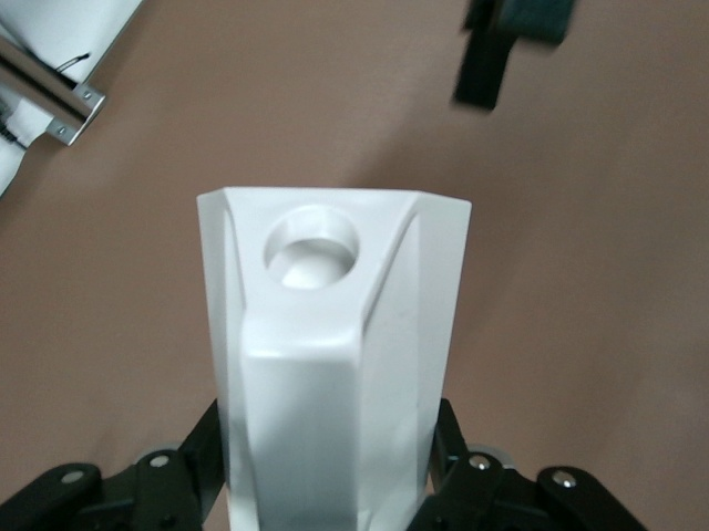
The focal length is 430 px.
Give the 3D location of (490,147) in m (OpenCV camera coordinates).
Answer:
(0.182, -0.169, 0.588)

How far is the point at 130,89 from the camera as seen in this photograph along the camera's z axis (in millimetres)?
579

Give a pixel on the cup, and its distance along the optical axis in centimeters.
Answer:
(334, 366), 10.6 centimeters

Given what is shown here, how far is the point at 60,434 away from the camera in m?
0.55

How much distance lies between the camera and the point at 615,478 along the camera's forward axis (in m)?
0.56

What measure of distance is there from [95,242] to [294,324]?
22.20 inches

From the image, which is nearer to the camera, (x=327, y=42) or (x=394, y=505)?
(x=394, y=505)

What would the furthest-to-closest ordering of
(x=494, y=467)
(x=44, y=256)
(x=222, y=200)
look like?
1. (x=44, y=256)
2. (x=222, y=200)
3. (x=494, y=467)

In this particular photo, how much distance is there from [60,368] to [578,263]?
2.295 feet

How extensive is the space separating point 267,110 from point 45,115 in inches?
11.42

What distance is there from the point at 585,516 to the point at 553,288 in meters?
0.53

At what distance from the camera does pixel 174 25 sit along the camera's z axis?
0.59m

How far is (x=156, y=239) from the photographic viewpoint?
1.859 feet

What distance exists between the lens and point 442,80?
593mm

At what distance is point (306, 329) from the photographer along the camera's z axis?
109 mm

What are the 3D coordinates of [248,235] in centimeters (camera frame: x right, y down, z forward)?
(-3.3, -1.1, 12.9)

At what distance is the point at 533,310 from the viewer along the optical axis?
0.57m
